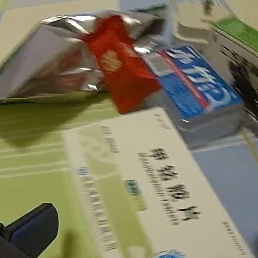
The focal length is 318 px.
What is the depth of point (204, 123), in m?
0.21
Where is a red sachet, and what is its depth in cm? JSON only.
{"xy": [122, 63], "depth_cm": 21.7}
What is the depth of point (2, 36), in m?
0.30
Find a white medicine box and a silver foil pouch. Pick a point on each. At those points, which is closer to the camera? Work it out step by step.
White medicine box: at (156, 198), depth ≈ 16.5 cm
Silver foil pouch: at (50, 63), depth ≈ 21.1 cm
Compare the depths: 16.5 < 21.1
Answer: white medicine box
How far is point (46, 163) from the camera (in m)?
0.20
